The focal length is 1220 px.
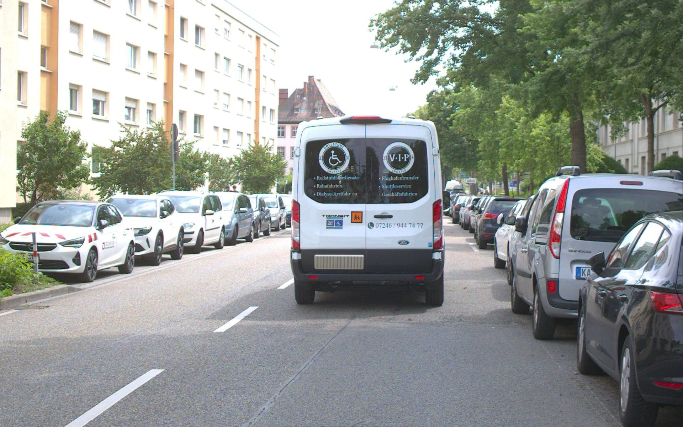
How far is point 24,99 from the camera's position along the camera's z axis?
41656 millimetres

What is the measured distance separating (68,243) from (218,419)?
13.9m

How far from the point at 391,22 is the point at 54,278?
3330 centimetres

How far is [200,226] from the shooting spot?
31.9 metres

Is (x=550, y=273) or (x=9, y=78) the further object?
(x=9, y=78)

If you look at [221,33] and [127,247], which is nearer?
[127,247]

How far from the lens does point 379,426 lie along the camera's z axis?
7.83 meters

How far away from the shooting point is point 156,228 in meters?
26.8

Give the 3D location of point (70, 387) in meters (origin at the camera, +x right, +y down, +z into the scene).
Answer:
(-2.08, 1.37, 9.43)

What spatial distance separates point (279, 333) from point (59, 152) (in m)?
34.4

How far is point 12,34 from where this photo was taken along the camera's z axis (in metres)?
40.5

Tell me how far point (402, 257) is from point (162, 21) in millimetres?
53987

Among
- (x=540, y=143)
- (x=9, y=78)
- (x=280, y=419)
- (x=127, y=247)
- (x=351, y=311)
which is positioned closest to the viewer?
(x=280, y=419)

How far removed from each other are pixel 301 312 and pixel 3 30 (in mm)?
27478

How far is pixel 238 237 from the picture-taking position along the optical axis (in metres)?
37.0

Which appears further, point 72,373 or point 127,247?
point 127,247

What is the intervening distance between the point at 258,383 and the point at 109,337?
3744 millimetres

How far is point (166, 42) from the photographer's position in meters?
66.7

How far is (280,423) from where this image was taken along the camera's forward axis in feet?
25.5

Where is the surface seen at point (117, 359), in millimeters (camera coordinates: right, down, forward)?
(-2000, 1350, 11002)

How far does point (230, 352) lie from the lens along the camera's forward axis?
1138cm

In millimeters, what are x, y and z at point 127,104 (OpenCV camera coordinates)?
(-10476, -5166, 60326)

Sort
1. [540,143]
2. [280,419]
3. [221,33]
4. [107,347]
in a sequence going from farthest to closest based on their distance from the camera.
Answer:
1. [221,33]
2. [540,143]
3. [107,347]
4. [280,419]
